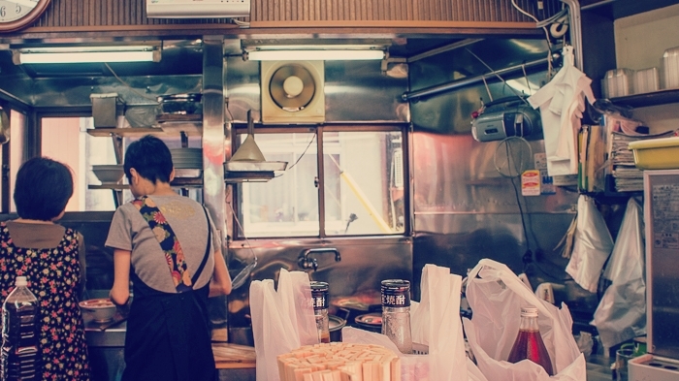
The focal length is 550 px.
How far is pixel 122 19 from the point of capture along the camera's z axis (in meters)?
2.90

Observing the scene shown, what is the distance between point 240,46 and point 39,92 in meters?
2.02

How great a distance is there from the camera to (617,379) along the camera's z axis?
8.83 feet

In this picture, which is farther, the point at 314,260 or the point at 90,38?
the point at 314,260

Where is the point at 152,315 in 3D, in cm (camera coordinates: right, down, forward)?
(-85, 57, 248)

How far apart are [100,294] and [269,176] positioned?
1770 mm

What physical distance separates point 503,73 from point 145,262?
109 inches

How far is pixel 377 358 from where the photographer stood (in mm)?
1180

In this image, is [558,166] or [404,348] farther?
[558,166]

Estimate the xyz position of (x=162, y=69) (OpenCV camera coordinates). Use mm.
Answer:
(-1498, -1026, 4617)

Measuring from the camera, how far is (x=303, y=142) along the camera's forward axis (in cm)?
496

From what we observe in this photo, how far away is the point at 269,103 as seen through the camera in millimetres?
4758

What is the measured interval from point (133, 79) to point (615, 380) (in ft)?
13.8

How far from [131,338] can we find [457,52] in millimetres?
3278

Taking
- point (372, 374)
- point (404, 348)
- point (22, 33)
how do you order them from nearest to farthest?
point (372, 374)
point (404, 348)
point (22, 33)

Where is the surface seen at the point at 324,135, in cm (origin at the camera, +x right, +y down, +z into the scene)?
(-14, -50, 496)

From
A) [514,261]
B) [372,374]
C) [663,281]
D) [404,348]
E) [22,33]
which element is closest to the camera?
[372,374]

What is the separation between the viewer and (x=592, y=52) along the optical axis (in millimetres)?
3104

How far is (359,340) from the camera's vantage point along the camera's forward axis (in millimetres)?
1491

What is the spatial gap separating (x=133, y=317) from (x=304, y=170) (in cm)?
266

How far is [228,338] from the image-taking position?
13.3ft

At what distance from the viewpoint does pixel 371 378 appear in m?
1.15
